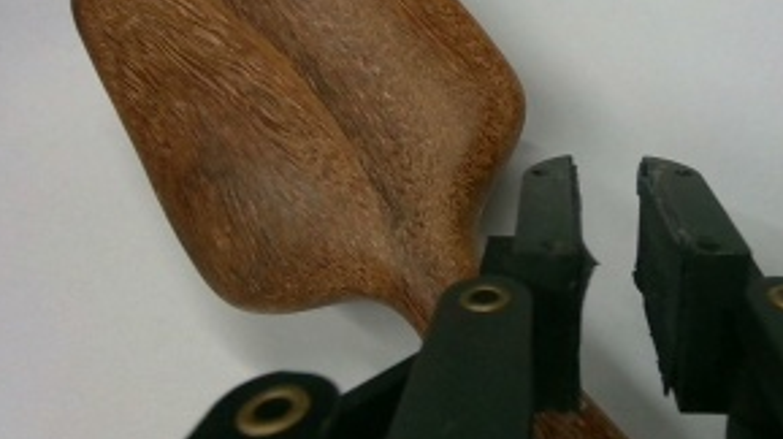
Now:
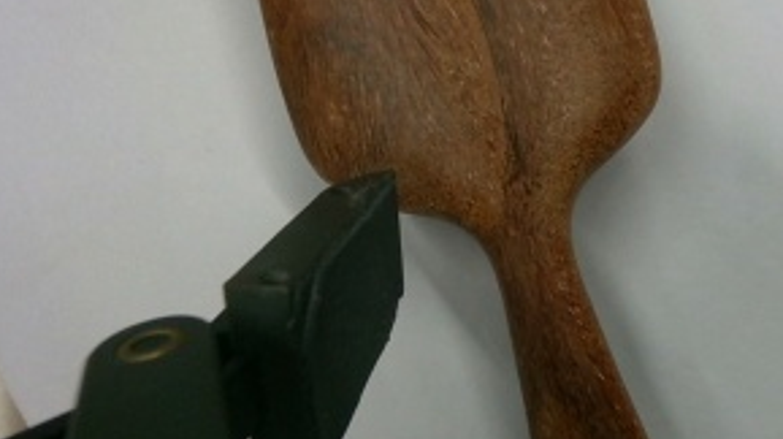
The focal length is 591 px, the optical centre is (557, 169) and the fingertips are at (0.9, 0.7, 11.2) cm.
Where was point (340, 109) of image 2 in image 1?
[224, 232]
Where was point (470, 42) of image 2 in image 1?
[317, 123]
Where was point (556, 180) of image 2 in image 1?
[438, 213]
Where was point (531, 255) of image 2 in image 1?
[436, 295]
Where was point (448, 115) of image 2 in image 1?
[316, 194]
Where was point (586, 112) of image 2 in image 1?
[446, 141]
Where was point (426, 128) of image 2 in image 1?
[300, 214]
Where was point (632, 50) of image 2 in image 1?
[476, 72]
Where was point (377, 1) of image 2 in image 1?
[231, 125]
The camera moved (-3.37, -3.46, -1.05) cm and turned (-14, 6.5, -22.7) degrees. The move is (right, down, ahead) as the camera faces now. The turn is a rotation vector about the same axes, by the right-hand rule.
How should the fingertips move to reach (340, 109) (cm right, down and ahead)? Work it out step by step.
In image 1: (224, 232)
Lens distortion: small
With the camera's turn undone = (224, 232) rotated by (14, -6.5, 22.7) degrees = (149, -74)
Parallax in x = 149 - 340 = -191 px
Pixels from centre = 149 - 557 = -408 px
Depth = (focal length * move right - pixels from centre * move ahead) / parallax = (591 * (-3.37) - (-408) * (-1.05)) / (-191) = (-1991.67 - 428.4) / (-191) = -2420.07 / (-191) = 12.7 cm
Right of the camera = (x - centre x) * depth / focal length = (340 - 557) * 12.7 / 591 = -4.7 cm
Down from the camera = (y - centre y) * depth / focal length = (109 - 169) * 12.7 / 591 = -1.3 cm
Offset = (right, down, depth) - fingertips = (-4.7, -1.3, 12.7) - (0.9, 0.7, 11.2) = (-5.6, -2.0, 1.5) cm
Between the fingers? no
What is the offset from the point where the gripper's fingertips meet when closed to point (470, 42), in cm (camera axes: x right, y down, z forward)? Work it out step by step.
In image 1: (317, 123)
Lens distortion: small
With the camera's turn undone = (317, 123) rotated by (14, -6.5, 22.7) degrees = (288, -149)
Parallax in y = -149 - 42 = -191 px
Pixels from centre = -149 - 169 = -318 px
Depth = (focal length * move down - pixels from centre * move ahead) / parallax = (591 * (-3.46) - (-318) * (-1.05)) / (-191) = (-2044.86 - 333.9) / (-191) = -2378.76 / (-191) = 12.5 cm
Right of the camera = (x - centre x) * depth / focal length = (470 - 557) * 12.5 / 591 = -1.8 cm
Down from the camera = (y - centre y) * depth / focal length = (42 - 169) * 12.5 / 591 = -2.7 cm
Offset = (right, down, depth) - fingertips = (-1.8, -2.7, 12.5) - (0.9, 0.7, 11.2) = (-2.7, -3.4, 1.3) cm
Between the fingers? no
